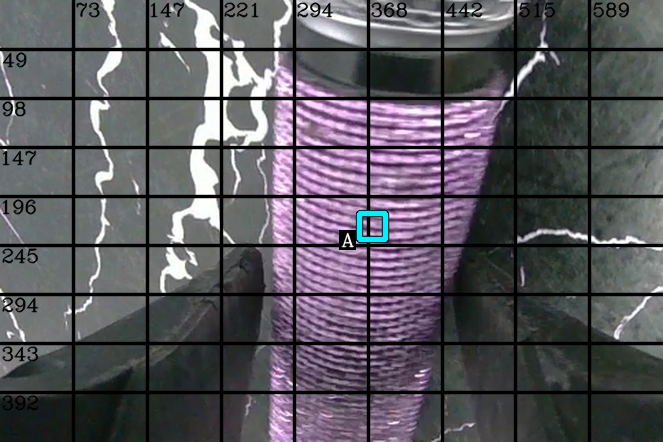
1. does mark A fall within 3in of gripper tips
Yes
